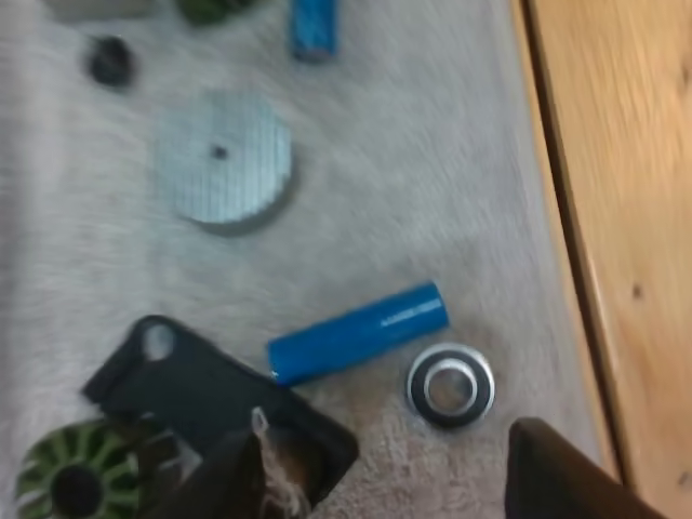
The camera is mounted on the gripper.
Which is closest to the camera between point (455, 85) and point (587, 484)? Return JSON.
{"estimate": "point (587, 484)"}
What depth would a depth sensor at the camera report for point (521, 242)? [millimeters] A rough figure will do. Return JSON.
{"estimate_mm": 238}
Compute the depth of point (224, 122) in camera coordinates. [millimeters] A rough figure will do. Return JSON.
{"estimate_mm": 224}
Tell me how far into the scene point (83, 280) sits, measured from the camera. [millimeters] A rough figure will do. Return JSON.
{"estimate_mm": 241}
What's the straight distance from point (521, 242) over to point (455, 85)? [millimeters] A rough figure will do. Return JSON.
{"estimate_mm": 64}
